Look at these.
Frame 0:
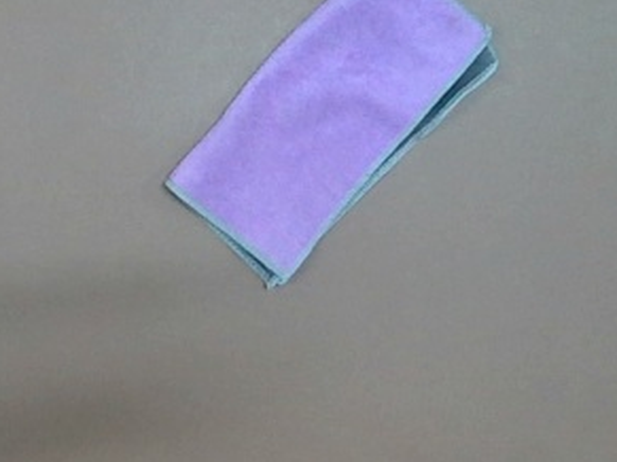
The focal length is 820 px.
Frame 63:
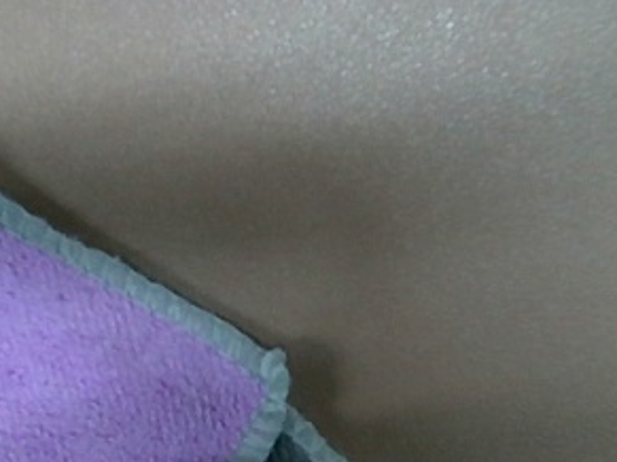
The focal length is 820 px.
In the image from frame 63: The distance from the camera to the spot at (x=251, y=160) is 5.7 inches.
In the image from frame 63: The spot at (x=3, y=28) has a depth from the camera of 5.5 inches.
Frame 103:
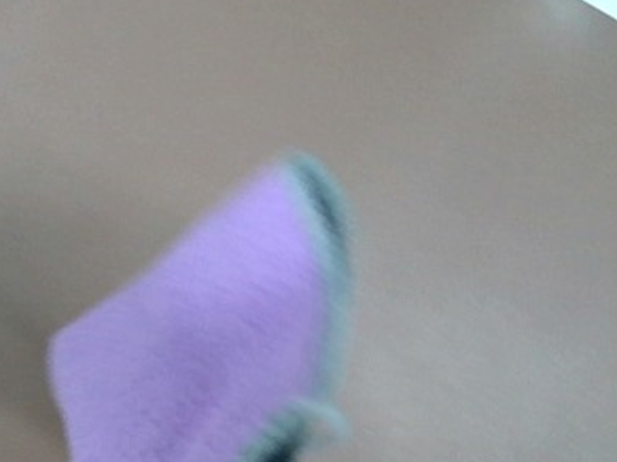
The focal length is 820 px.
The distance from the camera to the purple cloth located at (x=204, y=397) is 6.2 inches.
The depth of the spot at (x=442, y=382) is 17.1 inches.
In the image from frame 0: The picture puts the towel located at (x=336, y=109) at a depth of 24.5 inches.
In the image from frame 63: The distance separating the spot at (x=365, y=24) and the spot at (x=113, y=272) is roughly 2.4 inches.
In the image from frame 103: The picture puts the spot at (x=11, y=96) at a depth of 17.4 inches.
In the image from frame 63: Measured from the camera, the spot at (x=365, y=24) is 5.6 inches away.
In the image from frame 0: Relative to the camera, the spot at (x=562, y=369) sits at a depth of 26.1 inches.
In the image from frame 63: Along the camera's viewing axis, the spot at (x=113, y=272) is 5.7 inches out.
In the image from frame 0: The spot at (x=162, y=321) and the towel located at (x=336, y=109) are 8.0 inches apart.
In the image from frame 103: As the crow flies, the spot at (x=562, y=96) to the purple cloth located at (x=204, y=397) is 13.9 inches.
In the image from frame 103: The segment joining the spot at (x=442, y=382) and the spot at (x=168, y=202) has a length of 6.8 inches.
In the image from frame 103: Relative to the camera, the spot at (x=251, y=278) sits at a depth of 6.8 inches.
